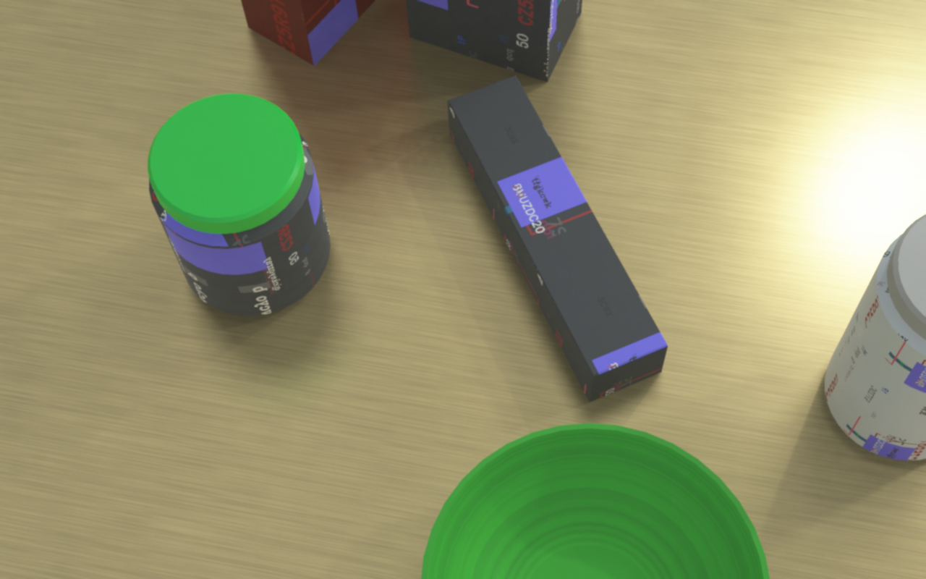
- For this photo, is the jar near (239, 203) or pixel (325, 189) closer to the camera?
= jar near (239, 203)
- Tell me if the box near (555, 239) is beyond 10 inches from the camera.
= Yes.
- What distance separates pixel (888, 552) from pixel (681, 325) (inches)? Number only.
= 6.6
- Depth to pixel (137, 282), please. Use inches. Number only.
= 31.5
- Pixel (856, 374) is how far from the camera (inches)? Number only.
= 27.2
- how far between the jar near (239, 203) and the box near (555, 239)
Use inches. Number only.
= 7.1
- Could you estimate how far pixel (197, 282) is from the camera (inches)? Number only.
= 30.0
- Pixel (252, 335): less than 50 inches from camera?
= Yes.
